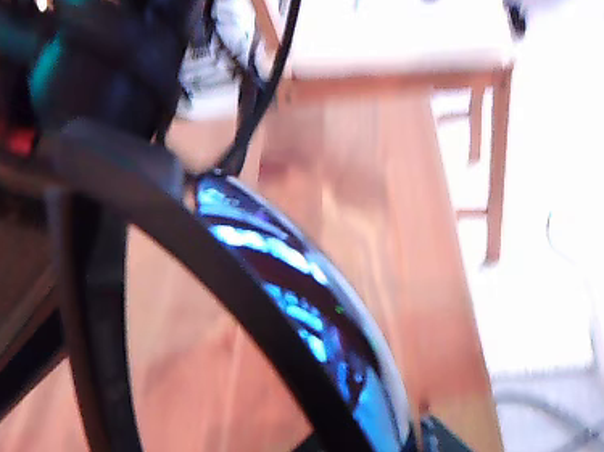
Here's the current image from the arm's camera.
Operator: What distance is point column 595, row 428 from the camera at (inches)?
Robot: 46.1 in
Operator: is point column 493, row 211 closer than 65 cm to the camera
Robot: no
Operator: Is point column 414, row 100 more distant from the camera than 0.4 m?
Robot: yes
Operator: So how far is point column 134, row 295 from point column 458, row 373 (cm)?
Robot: 19.9 cm
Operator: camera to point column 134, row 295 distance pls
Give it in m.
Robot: 0.441 m
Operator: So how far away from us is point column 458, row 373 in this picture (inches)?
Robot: 14.1 in
